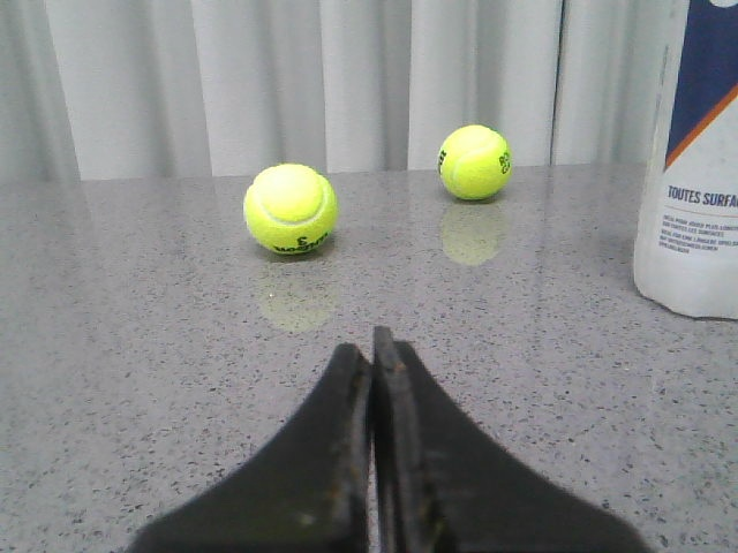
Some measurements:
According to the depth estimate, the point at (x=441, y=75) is 63 centimetres from the camera.
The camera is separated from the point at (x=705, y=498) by 20 centimetres.
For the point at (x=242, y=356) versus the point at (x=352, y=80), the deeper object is the point at (x=352, y=80).
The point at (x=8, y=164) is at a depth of 70 centimetres.
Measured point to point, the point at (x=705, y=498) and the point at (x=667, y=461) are 2 centimetres apart.
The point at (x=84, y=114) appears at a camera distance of 65 centimetres.
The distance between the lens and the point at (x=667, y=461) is 22 centimetres.
